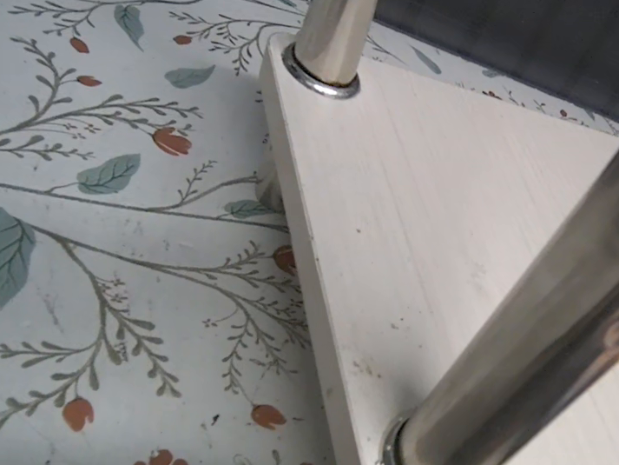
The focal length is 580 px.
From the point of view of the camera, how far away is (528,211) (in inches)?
9.39

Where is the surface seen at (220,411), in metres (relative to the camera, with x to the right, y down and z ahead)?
(-0.029, 0.059, 0.212)

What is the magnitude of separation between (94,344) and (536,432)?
157mm

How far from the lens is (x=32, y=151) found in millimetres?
268

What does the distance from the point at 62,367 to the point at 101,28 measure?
0.18m

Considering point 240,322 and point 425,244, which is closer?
point 425,244

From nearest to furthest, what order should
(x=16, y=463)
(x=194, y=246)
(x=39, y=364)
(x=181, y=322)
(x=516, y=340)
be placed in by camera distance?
1. (x=516, y=340)
2. (x=16, y=463)
3. (x=39, y=364)
4. (x=181, y=322)
5. (x=194, y=246)

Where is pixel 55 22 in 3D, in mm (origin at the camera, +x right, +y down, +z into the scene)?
(-108, -86, 325)

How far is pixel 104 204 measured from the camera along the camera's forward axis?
10.27 inches

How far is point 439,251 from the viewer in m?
0.20

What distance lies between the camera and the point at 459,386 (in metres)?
0.12

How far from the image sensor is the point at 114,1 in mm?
352

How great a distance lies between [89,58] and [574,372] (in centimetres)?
27.7

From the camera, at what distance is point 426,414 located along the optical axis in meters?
0.13

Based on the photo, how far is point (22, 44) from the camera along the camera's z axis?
0.31 metres

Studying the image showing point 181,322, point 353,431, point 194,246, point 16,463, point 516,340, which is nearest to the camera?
point 516,340

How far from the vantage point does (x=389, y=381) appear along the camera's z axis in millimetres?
159

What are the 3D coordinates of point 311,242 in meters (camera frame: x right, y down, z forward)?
(0.002, 0.004, 0.187)

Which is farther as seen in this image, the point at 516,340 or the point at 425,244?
the point at 425,244

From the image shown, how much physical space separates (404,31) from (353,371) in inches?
14.80

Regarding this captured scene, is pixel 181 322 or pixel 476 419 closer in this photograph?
pixel 476 419

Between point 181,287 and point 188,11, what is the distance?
18.4cm

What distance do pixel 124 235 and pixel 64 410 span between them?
7.2 centimetres
